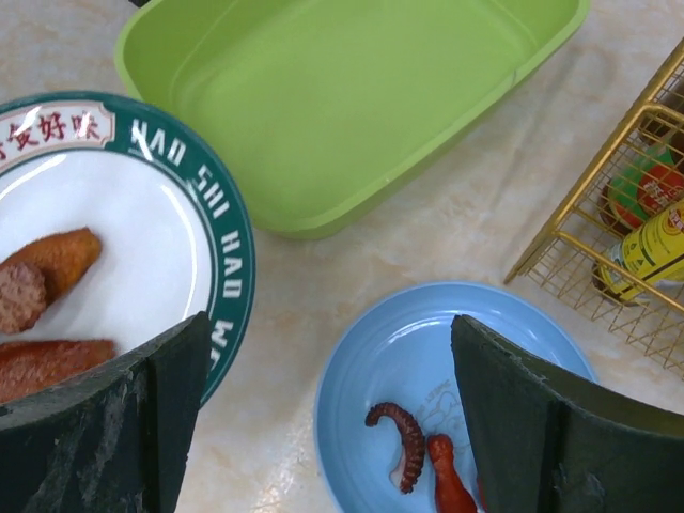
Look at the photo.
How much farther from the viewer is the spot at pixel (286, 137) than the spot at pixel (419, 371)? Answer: Roughly 87 millimeters.
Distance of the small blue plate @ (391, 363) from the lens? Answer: Roughly 352 millimeters.
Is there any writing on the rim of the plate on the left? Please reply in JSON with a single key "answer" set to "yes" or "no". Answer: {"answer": "yes"}
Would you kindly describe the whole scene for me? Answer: A gripper with two dark fingers is held above a pale, marbled surface. On the left is a white plate with a dark green rim holding pieces of what looks like sausage, and near the bottom is a blue plate with a curled brown item and a reddish one on it. An empty green plastic bin sits at the top, and a gold wire basket with colourful containers is on the right.
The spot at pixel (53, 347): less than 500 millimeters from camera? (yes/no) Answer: Yes.
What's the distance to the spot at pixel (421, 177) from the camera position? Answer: Roughly 412 millimeters.
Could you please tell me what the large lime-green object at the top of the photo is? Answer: A plastic bin
